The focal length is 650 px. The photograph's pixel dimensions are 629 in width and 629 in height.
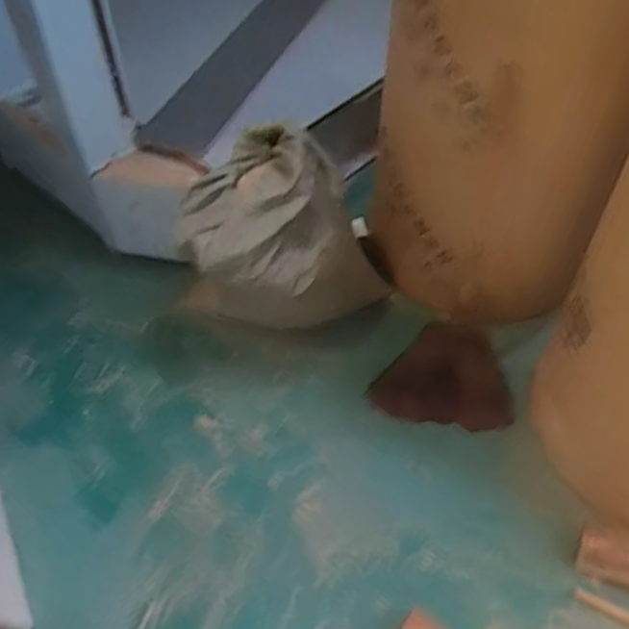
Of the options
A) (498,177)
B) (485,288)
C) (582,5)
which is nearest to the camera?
(582,5)

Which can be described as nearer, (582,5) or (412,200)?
(582,5)

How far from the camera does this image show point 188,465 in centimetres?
150.0

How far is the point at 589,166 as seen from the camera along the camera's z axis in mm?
1350

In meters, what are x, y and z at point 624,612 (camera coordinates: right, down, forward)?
(0.629, 0.604, 1.313)

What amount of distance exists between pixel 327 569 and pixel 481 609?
1.072ft

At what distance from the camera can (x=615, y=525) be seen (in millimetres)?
1380

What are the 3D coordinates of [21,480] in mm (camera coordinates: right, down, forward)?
(-637, 361, 1407)

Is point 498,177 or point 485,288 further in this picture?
point 485,288

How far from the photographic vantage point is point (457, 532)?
1435 millimetres

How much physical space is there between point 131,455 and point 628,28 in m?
1.324

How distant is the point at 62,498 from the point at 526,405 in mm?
1094

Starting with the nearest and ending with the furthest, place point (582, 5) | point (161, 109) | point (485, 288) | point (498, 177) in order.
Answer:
1. point (582, 5)
2. point (498, 177)
3. point (485, 288)
4. point (161, 109)

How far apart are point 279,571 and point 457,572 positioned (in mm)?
381

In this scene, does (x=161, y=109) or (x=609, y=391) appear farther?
(x=161, y=109)

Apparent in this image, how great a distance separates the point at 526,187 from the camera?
1.405 metres

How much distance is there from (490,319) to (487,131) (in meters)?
0.465

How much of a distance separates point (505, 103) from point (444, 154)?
0.622 feet

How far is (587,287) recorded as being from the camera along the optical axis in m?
1.284

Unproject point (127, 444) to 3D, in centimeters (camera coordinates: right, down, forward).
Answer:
(-43.4, 30.2, 150.2)

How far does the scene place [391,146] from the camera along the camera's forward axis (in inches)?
63.72

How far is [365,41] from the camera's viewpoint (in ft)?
6.615

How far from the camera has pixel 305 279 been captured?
59.72 inches
